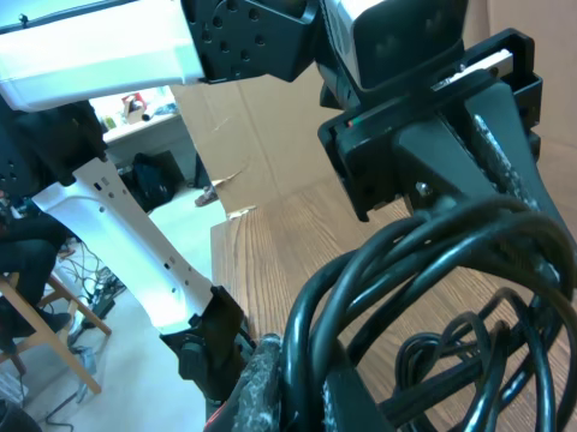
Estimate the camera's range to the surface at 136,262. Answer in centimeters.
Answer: Roughly 41.3 centimeters.
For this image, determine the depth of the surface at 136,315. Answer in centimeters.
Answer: Roughly 221.3 centimeters.
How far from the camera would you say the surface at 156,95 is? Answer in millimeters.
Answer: Roughly 3575 millimeters.
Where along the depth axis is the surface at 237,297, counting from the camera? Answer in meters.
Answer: Roughly 0.736 meters.
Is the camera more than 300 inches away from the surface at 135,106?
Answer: No.
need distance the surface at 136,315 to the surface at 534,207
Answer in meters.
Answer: Roughly 2.344 meters.
